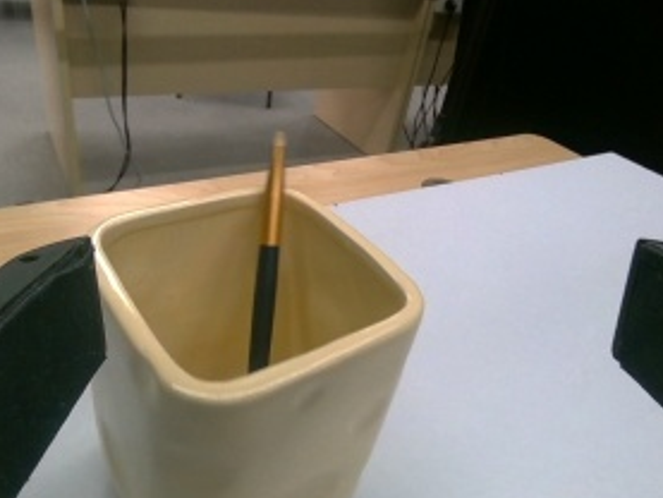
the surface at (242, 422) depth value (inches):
4.7
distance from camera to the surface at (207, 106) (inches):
93.1
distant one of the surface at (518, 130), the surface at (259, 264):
surface at (518, 130)
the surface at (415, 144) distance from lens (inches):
81.8
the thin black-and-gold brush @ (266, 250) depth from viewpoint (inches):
7.3
